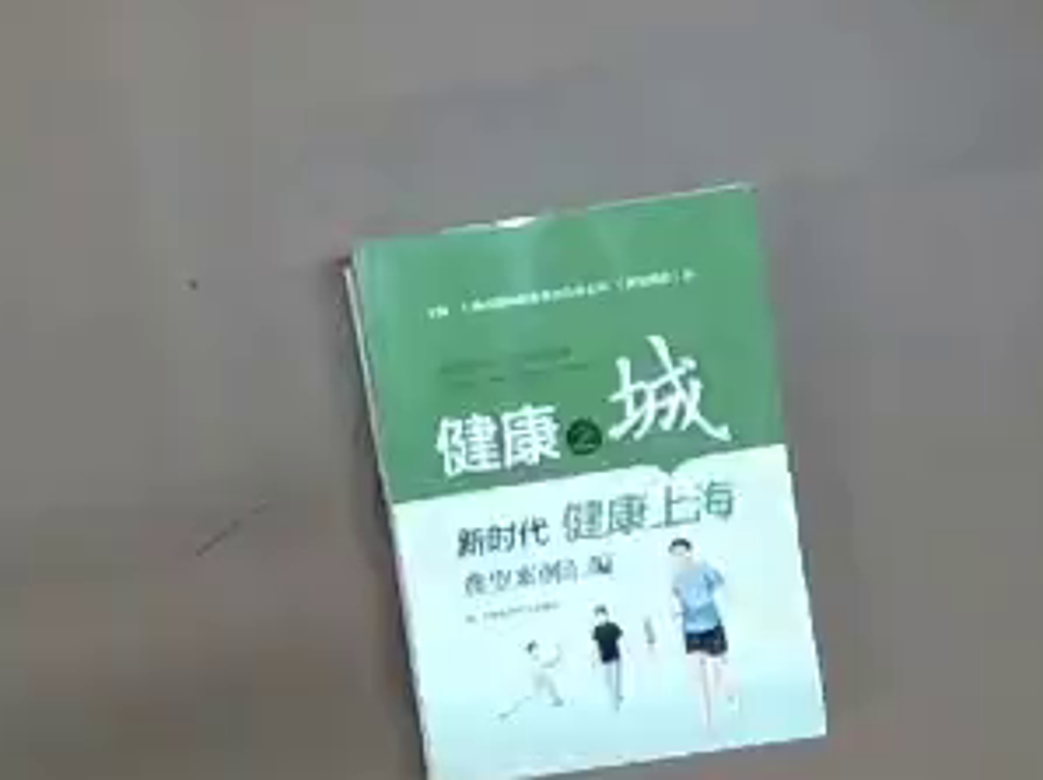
Is the thicker green-and-white book more than 30cm in width? True or false?
Answer: false
Need depth of the thicker green-and-white book from the camera. In centimetres, please.
Answer: 58.5
